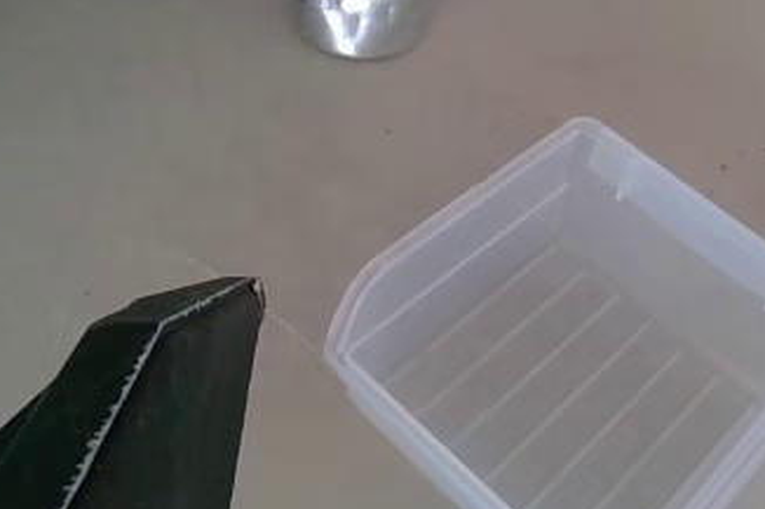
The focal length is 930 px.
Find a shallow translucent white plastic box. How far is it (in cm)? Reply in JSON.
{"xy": [578, 348], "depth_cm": 28.1}
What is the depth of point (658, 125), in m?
0.353
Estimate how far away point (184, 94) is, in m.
0.327
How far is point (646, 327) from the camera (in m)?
0.291
